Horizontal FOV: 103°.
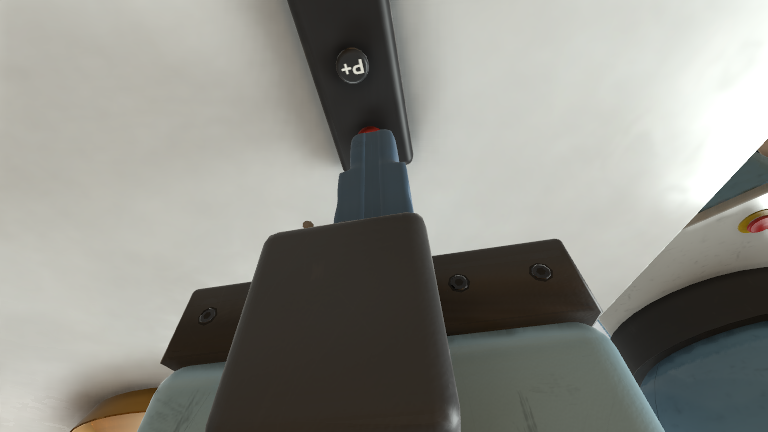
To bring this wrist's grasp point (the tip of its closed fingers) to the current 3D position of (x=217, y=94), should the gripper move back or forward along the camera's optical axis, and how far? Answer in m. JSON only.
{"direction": "forward", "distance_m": 0.021}

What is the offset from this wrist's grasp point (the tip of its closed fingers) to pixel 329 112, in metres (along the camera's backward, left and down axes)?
(-0.012, 0.026, -0.026)

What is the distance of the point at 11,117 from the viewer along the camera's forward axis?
0.18 meters

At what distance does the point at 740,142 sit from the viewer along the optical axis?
207 millimetres

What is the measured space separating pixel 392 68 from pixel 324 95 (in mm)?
38

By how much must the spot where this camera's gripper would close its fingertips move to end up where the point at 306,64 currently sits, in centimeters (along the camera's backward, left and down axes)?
(-1.2, 3.9, -5.2)

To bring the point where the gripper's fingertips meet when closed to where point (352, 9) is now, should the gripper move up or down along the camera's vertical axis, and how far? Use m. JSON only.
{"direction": "up", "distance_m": 0.062}

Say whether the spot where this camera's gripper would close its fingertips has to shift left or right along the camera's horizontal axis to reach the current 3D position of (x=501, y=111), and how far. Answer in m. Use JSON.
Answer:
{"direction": "right", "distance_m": 0.076}

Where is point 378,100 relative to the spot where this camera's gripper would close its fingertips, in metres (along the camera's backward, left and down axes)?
(-0.008, -0.001, -0.031)

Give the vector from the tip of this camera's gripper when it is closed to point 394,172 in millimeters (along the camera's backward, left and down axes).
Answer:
(37, -8, 14)

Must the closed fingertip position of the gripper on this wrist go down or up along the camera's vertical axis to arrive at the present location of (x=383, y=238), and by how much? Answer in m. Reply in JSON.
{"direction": "down", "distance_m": 0.035}

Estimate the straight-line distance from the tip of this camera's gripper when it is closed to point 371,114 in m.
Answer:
0.03

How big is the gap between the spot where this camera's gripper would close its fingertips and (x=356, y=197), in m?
0.05

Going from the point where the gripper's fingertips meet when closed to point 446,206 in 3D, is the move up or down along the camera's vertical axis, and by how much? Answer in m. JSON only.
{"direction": "down", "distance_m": 0.023}

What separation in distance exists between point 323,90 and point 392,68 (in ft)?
0.12

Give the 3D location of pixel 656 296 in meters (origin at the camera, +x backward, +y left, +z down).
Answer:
(-0.585, -0.521, 0.154)

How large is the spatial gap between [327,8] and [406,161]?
0.288 ft

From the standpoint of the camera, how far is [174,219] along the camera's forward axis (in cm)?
23.4

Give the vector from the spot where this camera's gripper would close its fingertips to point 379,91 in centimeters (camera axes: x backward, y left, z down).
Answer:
(-0.5, -0.1, -3.5)

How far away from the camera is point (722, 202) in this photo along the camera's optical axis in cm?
45.5
